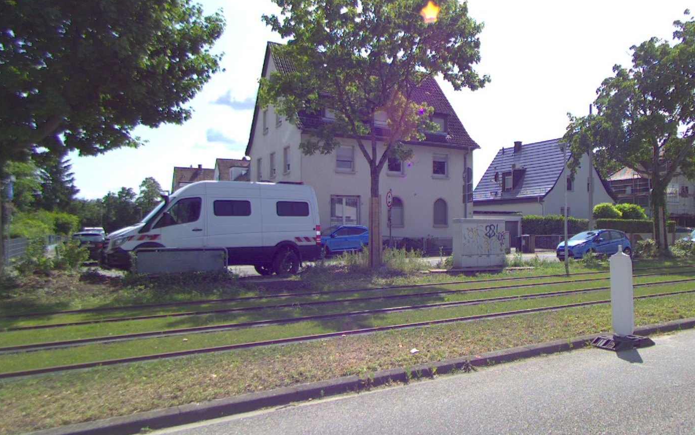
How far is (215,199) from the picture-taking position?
46.3 feet

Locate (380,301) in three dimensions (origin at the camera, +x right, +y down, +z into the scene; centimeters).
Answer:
(74, 177, 1079)

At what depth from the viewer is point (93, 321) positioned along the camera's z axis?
9.52 m

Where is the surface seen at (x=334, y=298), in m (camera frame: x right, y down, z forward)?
(-0.28, 1.79, 11.49)

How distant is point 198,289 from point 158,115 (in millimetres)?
4543

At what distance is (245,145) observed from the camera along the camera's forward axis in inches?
1409

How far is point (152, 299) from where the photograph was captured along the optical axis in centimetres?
1143

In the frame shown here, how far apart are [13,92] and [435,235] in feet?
78.4

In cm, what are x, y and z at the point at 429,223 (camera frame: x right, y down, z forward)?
(520, 32, 3079)

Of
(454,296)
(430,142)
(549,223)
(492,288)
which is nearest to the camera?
(454,296)

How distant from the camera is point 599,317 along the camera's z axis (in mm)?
7968

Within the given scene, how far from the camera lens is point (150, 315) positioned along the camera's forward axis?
986 centimetres

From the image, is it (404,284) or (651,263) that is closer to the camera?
(404,284)

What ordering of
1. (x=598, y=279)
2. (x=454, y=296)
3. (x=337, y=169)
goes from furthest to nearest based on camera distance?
1. (x=337, y=169)
2. (x=598, y=279)
3. (x=454, y=296)

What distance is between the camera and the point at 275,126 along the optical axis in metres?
30.4

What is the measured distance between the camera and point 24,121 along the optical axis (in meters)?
11.6

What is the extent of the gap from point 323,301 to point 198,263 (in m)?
3.66

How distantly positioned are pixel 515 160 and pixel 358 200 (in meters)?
21.2

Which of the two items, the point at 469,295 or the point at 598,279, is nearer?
the point at 469,295

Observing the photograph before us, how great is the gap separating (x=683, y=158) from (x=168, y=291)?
26.1 m

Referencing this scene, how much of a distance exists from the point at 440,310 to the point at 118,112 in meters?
9.04

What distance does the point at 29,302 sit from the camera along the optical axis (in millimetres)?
11059

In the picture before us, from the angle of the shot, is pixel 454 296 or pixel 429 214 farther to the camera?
pixel 429 214
